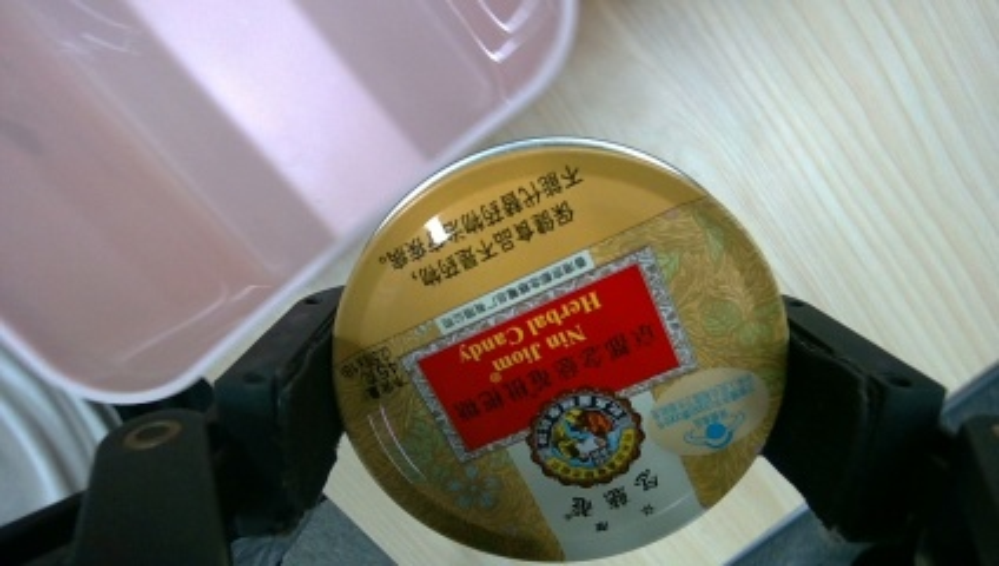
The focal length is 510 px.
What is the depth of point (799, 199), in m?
0.262
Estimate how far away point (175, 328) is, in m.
0.249
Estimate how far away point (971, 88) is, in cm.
25.8
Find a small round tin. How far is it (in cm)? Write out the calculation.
Position in the image: (559, 333)
Edge pixels: (335, 350), (785, 350)
Size in the image = 785 - 335 = 450 px
True size: about 6.2 cm
Distance = focal length * true size / size in the image = 510 * 6.2 / 450 = 7.0 cm
